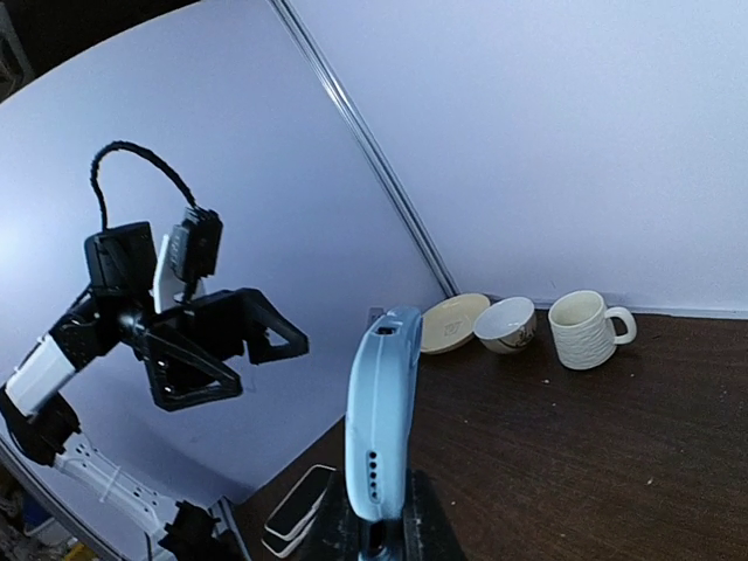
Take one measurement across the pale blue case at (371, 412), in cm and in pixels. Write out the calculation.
Physical size ≈ 1.3 cm
Edges: (347, 410), (411, 416)
Size in pixels = √((411 - 347)² + (416 - 410)²) = 64 px
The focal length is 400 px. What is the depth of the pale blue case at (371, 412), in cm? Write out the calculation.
Distance = focal length × physical size / size in pixels = 400 × 1.3 / 64 = 8.1 cm
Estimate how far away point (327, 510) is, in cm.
6.8
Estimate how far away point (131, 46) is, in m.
0.604
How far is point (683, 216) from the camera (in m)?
0.451
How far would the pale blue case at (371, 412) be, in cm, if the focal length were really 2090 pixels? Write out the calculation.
Distance = focal length × physical size / size in pixels = 2090 × 1.3 / 64 = 42.5 cm
